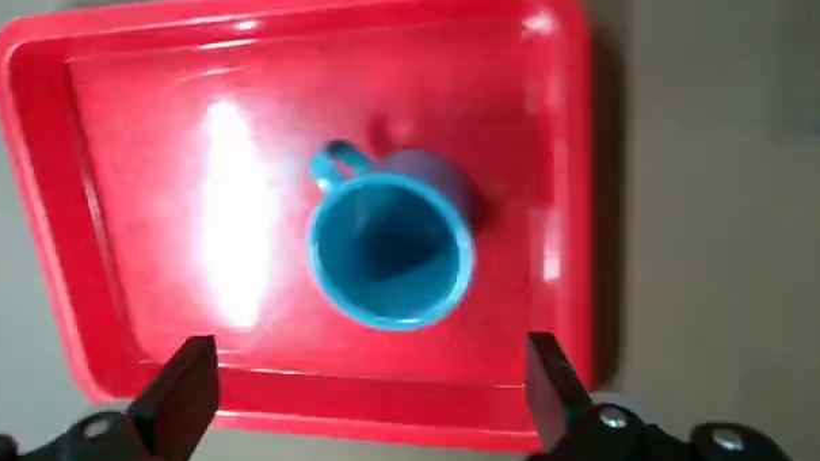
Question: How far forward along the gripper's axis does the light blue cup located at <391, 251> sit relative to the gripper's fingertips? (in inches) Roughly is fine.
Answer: 6 inches.

